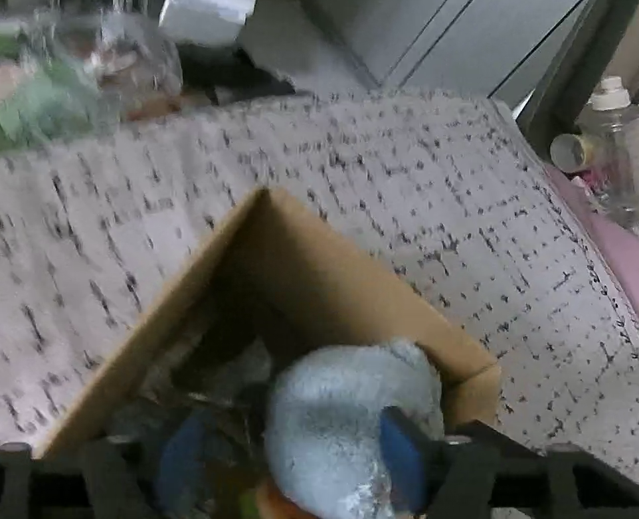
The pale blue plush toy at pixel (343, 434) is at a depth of 0.182m.
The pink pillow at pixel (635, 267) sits 0.568m from the camera.
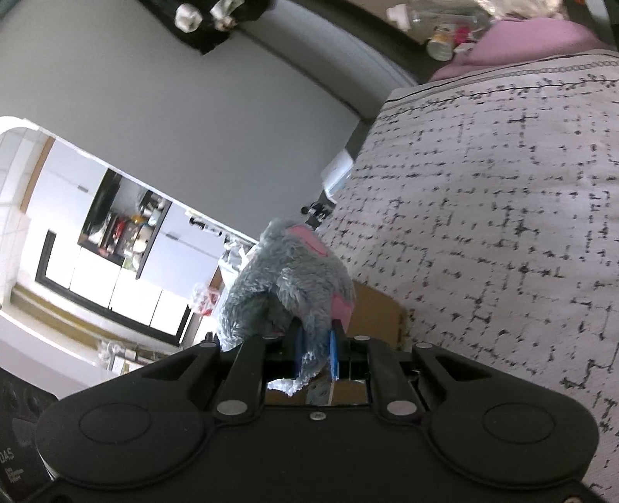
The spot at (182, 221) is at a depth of 2.260m.
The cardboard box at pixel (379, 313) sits 0.288m from the camera.
